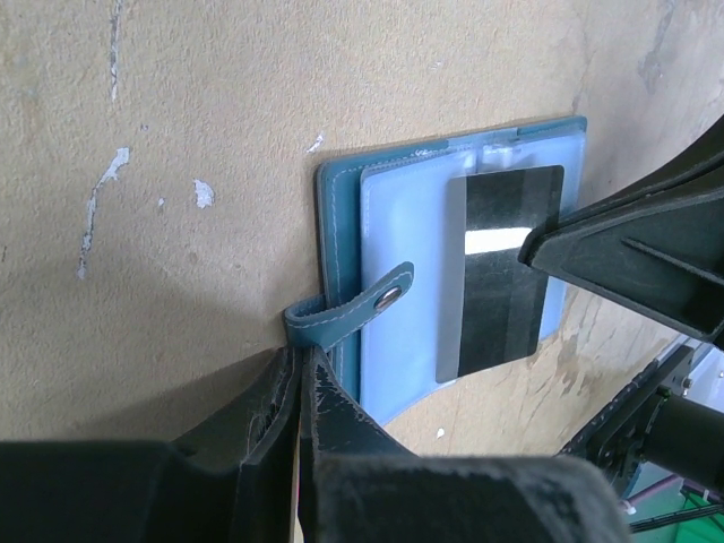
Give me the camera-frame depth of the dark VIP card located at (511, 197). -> 18.8 cm.
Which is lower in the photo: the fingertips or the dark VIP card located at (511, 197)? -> The fingertips.
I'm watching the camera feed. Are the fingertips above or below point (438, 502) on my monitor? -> Above.
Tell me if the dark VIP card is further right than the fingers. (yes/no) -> Yes
